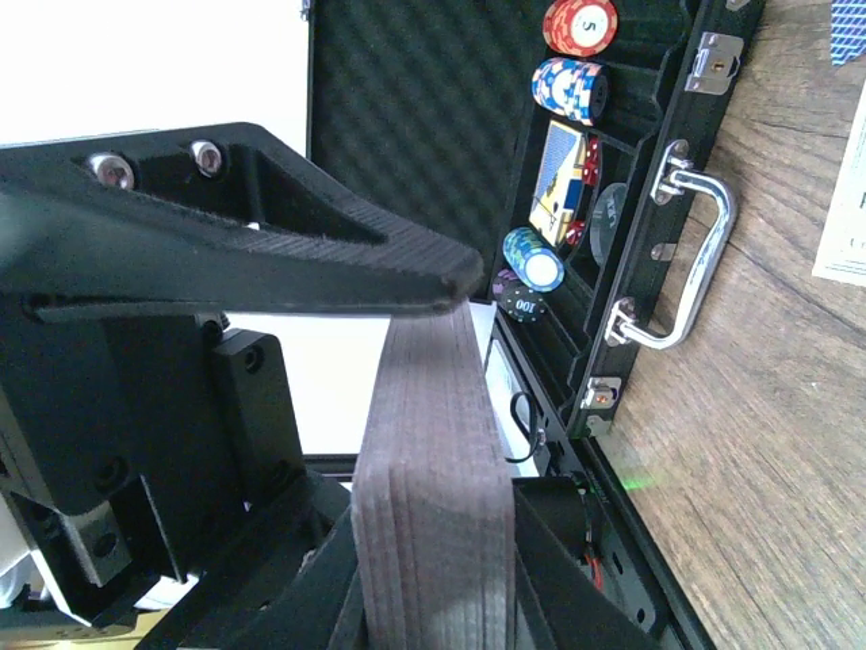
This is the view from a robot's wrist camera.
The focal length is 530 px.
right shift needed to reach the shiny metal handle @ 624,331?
Yes
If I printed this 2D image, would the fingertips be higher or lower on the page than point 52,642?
Higher
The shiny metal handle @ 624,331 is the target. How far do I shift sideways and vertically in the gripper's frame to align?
11.7 centimeters to the right, then 7.2 centimeters down
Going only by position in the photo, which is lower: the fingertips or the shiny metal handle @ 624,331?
The fingertips
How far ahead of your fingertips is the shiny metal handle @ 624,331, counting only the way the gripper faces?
22.7 centimeters
